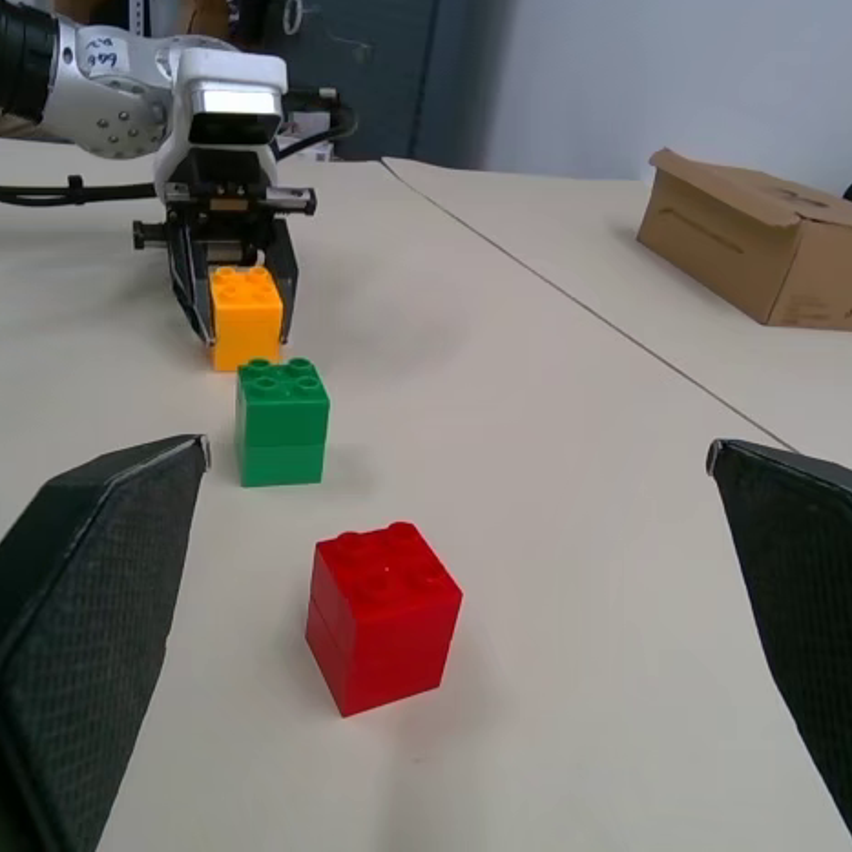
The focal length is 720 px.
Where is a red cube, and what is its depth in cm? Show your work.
Position in the image: (384, 613)
Edges: (356, 532), (410, 695)
Size in the image = √((410 − 356)² + (695 − 532)²) = 172 px
True size ≈ 4.8 cm
Depth = focal length × true size ÷ size in the image = 720 × 4.8 ÷ 172 = 20.1 cm
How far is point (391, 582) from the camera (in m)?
0.191
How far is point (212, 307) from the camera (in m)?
0.332
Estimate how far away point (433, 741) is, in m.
0.191
